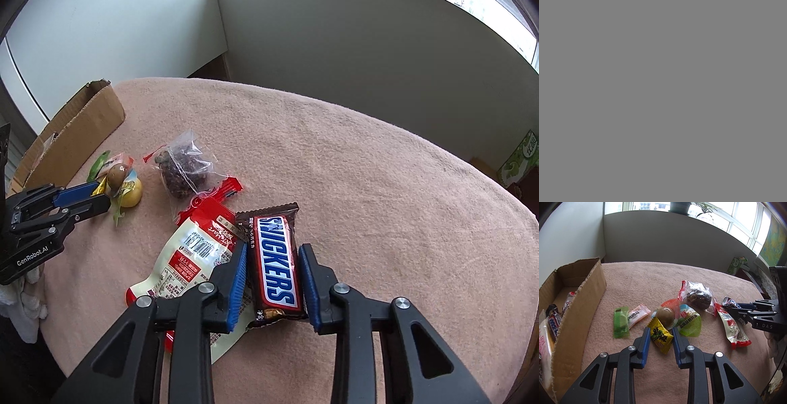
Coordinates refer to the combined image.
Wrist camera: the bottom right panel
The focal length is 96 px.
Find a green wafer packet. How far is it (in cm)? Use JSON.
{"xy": [620, 322], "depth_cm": 11.8}
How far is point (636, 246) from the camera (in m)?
0.526
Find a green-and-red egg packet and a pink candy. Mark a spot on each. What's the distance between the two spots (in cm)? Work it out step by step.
Green-and-red egg packet: at (689, 324), depth ≈ 11.9 cm
Pink candy: at (637, 316), depth ≈ 13.2 cm
Gap across the image ≈ 7.1 cm
Depth gap = 13.2 - 11.9 = 1.3 cm
Distance = √(gap across the image² + depth gap²) = √(7.1² + 1.3²) = 7.2 cm
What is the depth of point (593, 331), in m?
0.107
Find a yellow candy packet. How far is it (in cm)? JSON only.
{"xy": [660, 338], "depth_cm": 10.4}
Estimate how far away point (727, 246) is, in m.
0.532
